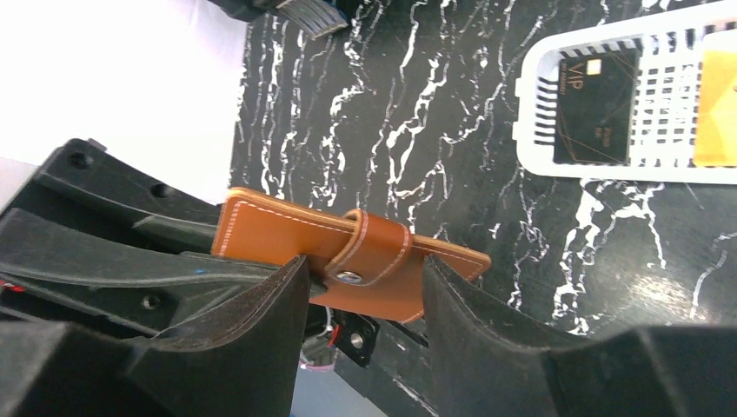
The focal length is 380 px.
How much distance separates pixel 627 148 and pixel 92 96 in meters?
0.632

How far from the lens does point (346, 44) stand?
48.2 centimetres

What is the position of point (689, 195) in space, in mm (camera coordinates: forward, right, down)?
(272, 234, -12)

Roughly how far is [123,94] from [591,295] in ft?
2.083

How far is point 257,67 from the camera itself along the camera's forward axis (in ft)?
2.020

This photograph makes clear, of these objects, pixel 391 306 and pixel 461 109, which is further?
pixel 461 109

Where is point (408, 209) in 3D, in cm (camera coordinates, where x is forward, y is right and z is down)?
(44.0, 4.5, -0.3)

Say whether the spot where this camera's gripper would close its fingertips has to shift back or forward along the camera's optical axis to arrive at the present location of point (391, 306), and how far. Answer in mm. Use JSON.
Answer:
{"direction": "forward", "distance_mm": 23}

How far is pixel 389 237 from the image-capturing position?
0.441 feet

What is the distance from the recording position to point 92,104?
20.33 inches

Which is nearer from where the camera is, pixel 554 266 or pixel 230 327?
pixel 230 327

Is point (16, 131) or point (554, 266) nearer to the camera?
point (554, 266)

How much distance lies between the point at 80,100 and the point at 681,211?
0.680 m

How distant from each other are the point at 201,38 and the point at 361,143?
333 mm

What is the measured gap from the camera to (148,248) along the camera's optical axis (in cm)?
17.0

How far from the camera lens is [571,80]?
1.001 feet

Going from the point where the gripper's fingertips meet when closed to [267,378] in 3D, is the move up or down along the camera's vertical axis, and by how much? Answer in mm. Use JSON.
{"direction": "down", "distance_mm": 20}

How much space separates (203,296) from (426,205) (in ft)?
0.958

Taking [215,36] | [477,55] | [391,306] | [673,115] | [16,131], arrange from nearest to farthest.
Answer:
[391,306]
[673,115]
[477,55]
[16,131]
[215,36]

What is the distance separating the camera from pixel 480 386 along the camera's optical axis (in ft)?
0.238

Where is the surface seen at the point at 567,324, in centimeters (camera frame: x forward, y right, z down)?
(33.4, 17.8, 10.0)

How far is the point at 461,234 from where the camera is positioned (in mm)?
397

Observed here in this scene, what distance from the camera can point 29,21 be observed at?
444 mm

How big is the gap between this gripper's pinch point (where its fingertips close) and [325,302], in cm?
3.7

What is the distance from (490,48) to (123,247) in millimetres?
346

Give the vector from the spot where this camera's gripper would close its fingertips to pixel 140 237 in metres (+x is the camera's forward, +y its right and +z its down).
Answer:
(0.021, -0.102, -0.008)

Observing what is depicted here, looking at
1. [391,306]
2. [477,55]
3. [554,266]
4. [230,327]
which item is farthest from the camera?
[477,55]
